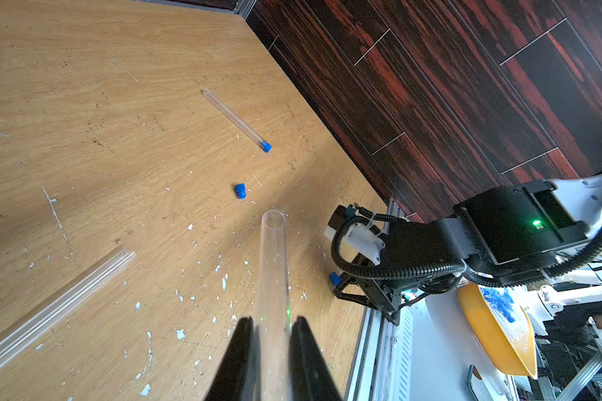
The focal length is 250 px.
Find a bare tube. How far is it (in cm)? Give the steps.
Location: (209, 95)
Opposite edges: (203, 90), (269, 150)
Size in pixels = sqrt((269 - 203)^2 + (150 - 90)^2) = 89 px
True size ≈ 16.4 cm
Distance from the camera = focal length * true size / size in pixels = 250 * 16.4 / 89 = 46.1 cm
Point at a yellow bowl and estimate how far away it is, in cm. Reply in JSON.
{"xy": [512, 356], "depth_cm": 62.7}
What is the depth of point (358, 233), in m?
0.34
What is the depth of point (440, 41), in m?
0.58
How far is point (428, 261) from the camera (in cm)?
25.7
